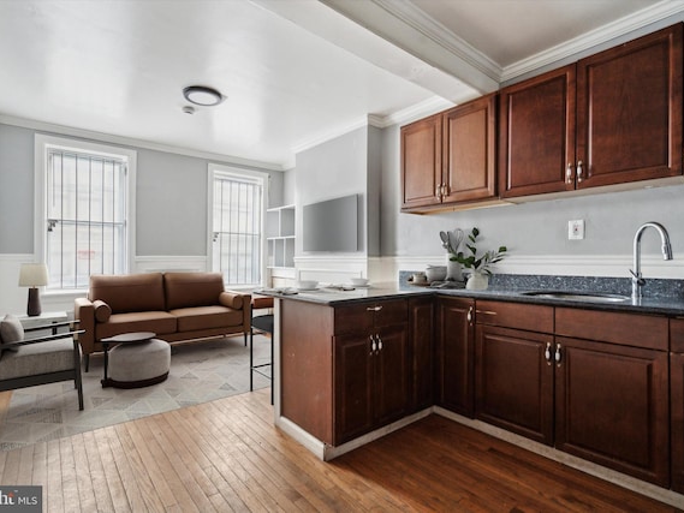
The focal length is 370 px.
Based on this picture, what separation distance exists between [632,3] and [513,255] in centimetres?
171

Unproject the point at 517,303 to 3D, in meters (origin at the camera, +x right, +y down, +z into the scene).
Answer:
(1.06, 0.28, 2.24)

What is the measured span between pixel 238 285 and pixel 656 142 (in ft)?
18.2

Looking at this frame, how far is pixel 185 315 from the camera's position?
4.31m

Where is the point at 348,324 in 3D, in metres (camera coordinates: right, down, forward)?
(0.04, 0.40, 2.16)

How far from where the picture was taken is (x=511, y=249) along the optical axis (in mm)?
2979

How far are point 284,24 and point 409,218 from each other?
210cm

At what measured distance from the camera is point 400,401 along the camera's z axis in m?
2.49

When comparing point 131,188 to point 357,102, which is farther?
point 131,188

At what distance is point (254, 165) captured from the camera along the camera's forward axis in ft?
20.5

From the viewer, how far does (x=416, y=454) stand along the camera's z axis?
2.20 metres

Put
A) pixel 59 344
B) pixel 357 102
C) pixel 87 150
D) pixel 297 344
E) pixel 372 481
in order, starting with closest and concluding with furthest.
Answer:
1. pixel 372 481
2. pixel 297 344
3. pixel 59 344
4. pixel 357 102
5. pixel 87 150

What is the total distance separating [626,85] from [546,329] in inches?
58.0

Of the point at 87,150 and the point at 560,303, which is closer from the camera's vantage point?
the point at 560,303

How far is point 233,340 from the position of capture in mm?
5070

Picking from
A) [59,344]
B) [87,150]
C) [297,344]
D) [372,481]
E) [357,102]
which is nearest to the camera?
[372,481]

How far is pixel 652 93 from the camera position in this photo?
2030 millimetres

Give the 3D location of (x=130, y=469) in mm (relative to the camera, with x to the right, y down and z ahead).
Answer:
(-1163, 1170, 2043)

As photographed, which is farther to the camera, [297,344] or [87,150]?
[87,150]

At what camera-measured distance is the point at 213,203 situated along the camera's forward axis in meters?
5.89

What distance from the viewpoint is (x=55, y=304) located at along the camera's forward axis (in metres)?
4.62

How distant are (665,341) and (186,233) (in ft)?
18.1

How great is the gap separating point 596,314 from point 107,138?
562cm
